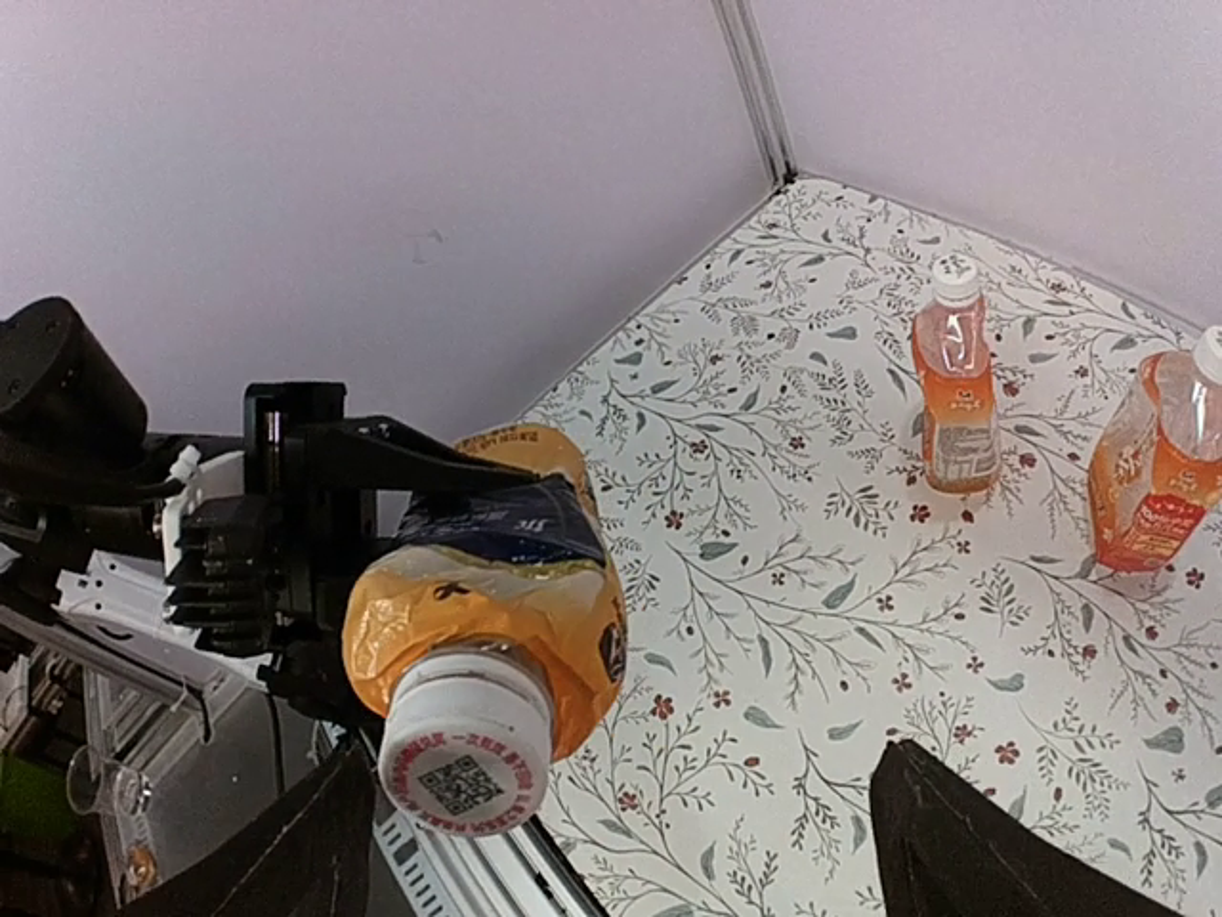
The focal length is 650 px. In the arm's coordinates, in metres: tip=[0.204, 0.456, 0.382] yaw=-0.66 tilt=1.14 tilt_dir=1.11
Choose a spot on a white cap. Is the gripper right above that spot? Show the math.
White cap: pixel (464, 759)
Spot straight below the gripper: (844, 845)
Gap right in the image ≈ -0.024 m
Gap up in the image ≈ 0.005 m
Image right, in the arm's axes = (cos(yaw), sin(yaw)) = (cos(-0.66), sin(-0.66)) = (0.790, -0.613)
Image up, in the arm's axes = (-sin(yaw), cos(yaw)) = (0.613, 0.790)
Move = gap right × image right + gap up × image up = -0.024 × (0.790, -0.613) + 0.005 × (0.613, 0.790) = (-0.016, 0.019) m
New position = tip + move = (0.204, 0.456) + (-0.016, 0.019) = (0.188, 0.475) m
Distance to move = √((-0.016)² + 0.019²) = 0.025 m
Lined up (within 0.02 m)? 0.025 ≥ 0.02, so no
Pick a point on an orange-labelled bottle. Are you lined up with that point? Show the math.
Orange-labelled bottle: pixel (961, 447)
Spot straight below the gripper: (844, 845)
Gap right in the image ≈ 0.130 m
Gap up in the image ≈ 0.226 m
Image right, in the arm's axes = (cos(yaw), sin(yaw)) = (cos(-0.66), sin(-0.66)) = (0.790, -0.613)
Image up, in the arm's axes = (-sin(yaw), cos(yaw)) = (0.613, 0.790)
Move = gap right × image right + gap up × image up = 0.130 × (0.790, -0.613) + 0.226 × (0.613, 0.790) = (0.241, 0.099) m
New position = tip + move = (0.204, 0.456) + (0.241, 0.099) = (0.445, 0.555) m
Distance to move = √(0.241² + 0.099²) = 0.261 m
Lined up (within 0.02 m)? 0.261 ≥ 0.02, so no
